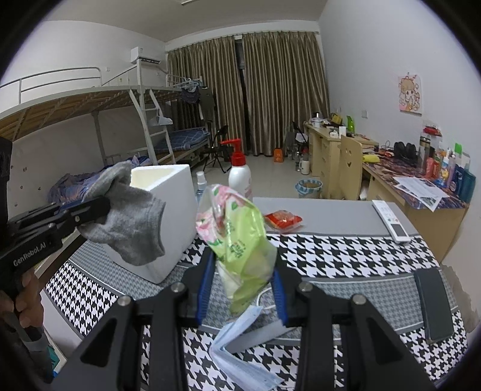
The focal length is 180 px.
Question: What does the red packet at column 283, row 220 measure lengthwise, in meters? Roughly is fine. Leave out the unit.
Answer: 0.08

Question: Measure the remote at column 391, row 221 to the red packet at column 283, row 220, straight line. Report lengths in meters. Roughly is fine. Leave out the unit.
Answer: 0.29

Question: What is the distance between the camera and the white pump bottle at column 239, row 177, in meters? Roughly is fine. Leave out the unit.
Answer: 0.35

